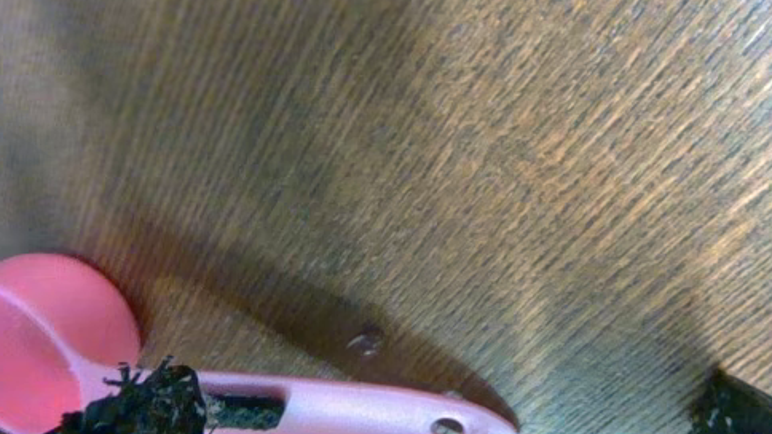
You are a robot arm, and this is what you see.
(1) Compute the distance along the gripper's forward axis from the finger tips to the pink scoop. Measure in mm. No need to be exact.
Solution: about 21 mm
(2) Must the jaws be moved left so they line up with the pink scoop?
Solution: yes
